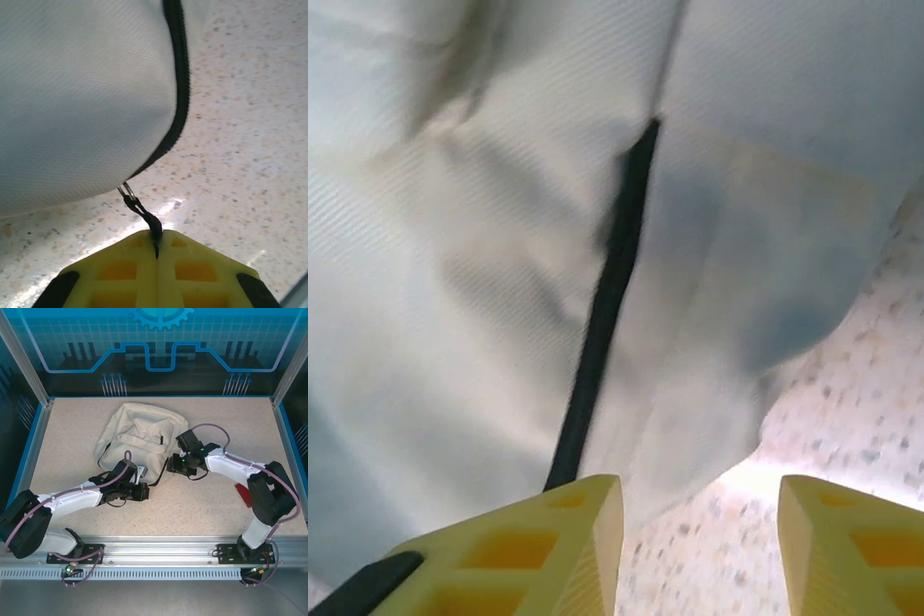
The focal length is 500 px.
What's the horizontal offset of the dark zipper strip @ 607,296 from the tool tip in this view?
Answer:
Left by 0.9 inches.
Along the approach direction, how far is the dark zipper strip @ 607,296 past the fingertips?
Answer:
1.8 inches.
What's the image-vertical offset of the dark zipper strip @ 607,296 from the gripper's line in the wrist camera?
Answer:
Up by 0.8 inches.
